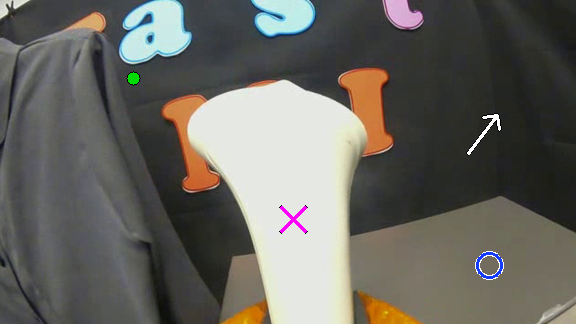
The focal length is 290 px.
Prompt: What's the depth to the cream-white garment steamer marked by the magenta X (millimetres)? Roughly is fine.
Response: approximately 115 mm

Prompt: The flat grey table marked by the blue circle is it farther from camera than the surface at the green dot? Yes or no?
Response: no

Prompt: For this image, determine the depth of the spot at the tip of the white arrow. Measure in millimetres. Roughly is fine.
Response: approximately 983 mm

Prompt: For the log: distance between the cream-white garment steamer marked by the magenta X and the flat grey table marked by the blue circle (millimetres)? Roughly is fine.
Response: approximately 392 mm

